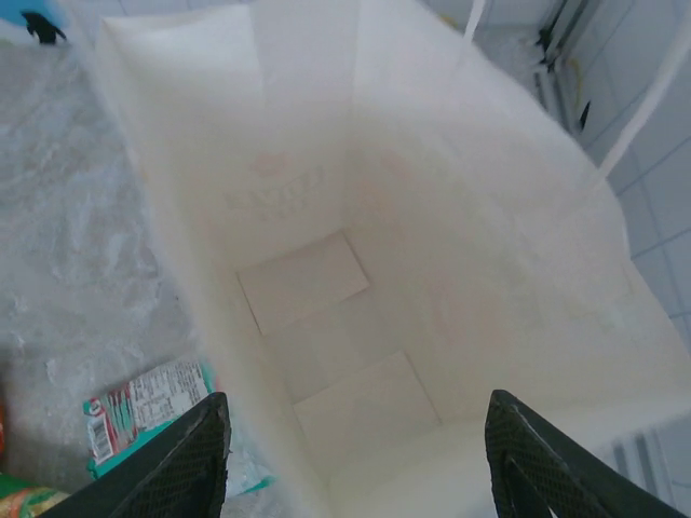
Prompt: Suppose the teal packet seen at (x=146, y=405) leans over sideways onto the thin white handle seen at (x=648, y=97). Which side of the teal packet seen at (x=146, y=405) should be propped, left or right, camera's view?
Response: right

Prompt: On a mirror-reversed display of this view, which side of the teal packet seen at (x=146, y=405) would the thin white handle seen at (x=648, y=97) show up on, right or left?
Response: left

